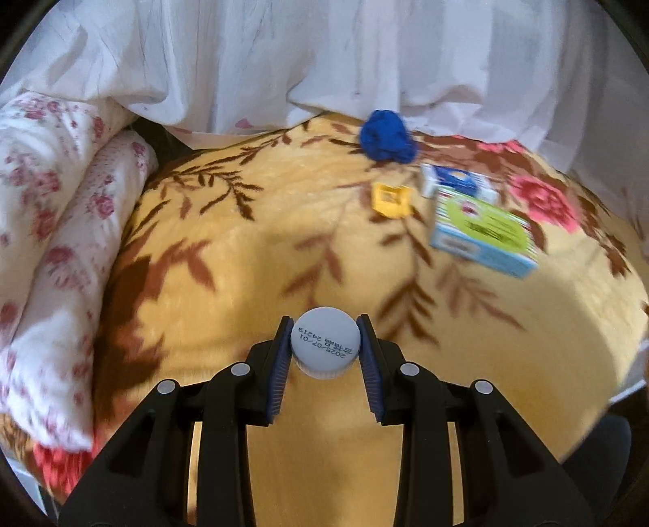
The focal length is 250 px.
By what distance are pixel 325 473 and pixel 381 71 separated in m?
0.542

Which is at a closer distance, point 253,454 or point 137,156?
point 253,454

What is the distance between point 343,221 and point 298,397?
7.78 inches

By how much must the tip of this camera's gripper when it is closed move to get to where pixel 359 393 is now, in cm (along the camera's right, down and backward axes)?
(2.4, 5.8, -2.9)

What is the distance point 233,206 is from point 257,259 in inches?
4.16

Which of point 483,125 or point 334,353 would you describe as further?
point 483,125

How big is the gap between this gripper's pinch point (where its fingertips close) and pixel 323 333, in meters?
0.028

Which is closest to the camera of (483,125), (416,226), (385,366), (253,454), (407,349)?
(385,366)

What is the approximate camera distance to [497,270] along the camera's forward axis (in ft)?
0.808

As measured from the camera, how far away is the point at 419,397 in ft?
0.207

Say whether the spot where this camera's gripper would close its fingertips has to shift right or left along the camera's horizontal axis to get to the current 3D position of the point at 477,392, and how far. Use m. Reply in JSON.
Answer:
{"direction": "right", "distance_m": 0.049}

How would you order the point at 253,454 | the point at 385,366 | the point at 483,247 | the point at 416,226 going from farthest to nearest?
the point at 416,226 → the point at 483,247 → the point at 253,454 → the point at 385,366

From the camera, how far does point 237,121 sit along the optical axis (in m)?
0.390

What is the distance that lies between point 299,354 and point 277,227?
202 mm

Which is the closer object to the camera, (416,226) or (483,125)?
(416,226)

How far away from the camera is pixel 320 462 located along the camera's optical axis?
12.2 cm

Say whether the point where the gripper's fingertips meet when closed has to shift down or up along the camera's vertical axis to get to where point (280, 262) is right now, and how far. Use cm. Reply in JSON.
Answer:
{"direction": "up", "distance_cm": 3.6}

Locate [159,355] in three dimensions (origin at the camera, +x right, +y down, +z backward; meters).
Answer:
(-0.163, 0.091, -0.191)

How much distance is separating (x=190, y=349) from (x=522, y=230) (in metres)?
0.402

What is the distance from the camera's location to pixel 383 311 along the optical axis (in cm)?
22.0

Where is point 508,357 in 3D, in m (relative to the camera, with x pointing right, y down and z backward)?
(0.157, 0.081, -0.161)

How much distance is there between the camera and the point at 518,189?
35.0 centimetres

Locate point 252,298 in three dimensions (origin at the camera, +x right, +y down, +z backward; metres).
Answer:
(-0.070, 0.034, -0.228)

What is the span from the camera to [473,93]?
36.8cm

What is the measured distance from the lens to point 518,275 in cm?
23.5

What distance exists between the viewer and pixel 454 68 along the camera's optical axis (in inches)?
13.29

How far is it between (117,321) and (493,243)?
0.438 m
